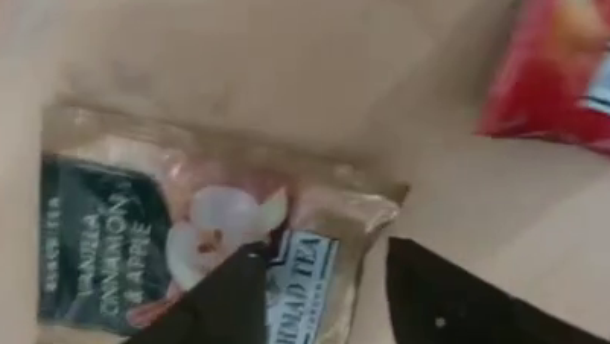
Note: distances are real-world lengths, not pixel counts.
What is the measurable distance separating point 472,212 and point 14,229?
11.2 centimetres

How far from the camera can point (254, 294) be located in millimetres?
82

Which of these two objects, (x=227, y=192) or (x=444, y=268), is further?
(x=227, y=192)

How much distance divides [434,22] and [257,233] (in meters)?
0.059

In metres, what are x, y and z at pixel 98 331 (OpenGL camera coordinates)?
(-0.056, -0.043, -0.129)

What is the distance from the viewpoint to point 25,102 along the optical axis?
10.3 cm

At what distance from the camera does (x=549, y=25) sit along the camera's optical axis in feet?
0.311

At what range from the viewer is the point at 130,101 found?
10.3 cm

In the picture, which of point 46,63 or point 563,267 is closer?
point 46,63

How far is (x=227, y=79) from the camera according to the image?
0.339 feet

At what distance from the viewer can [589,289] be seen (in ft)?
0.436

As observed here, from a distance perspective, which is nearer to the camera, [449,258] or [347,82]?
[347,82]

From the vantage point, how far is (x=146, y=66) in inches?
3.97

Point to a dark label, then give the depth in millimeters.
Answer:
[105,247], 116 millimeters

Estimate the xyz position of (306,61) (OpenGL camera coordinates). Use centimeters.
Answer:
(0.0, 2.3, -10.2)

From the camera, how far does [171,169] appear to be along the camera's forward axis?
108mm
